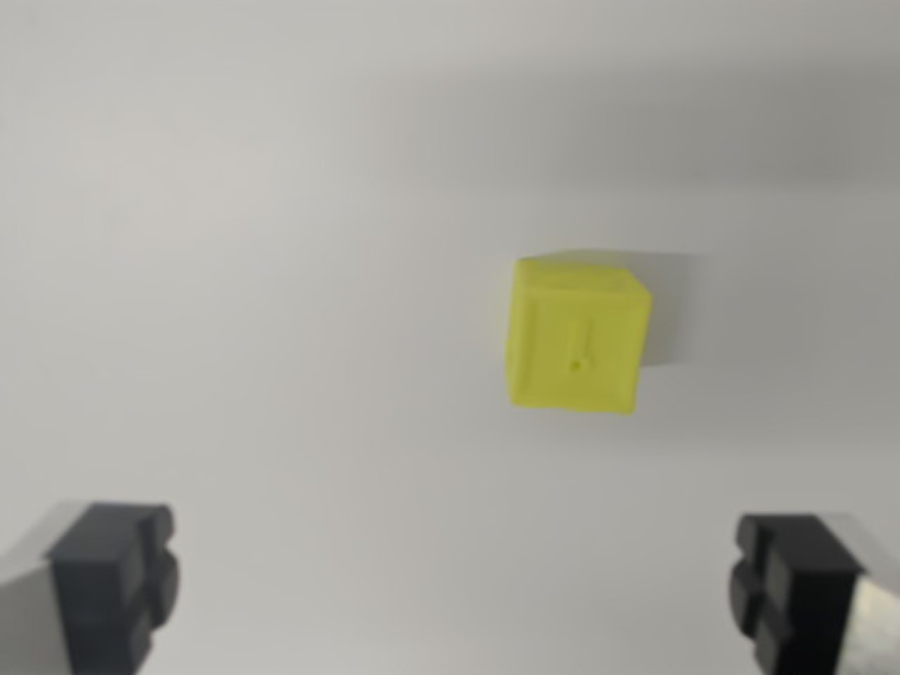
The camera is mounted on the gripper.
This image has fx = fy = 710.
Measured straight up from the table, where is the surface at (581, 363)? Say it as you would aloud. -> Five centimetres.
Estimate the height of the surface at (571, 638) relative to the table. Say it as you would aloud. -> Zero centimetres.
